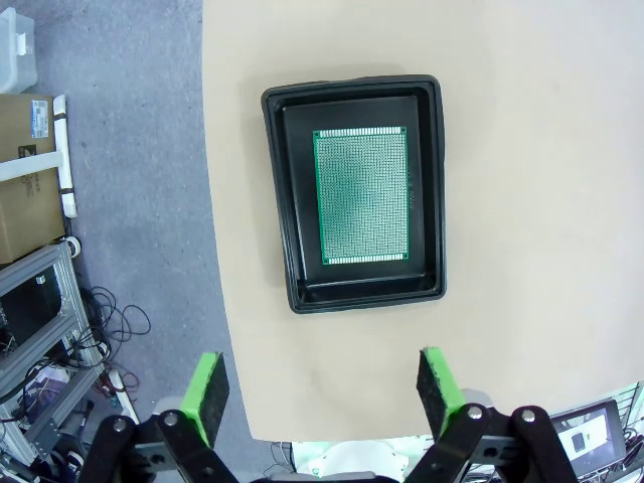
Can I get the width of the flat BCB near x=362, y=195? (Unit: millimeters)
80 millimetres
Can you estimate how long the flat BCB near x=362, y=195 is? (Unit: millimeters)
119 millimetres
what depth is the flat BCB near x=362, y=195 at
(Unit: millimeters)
311 millimetres
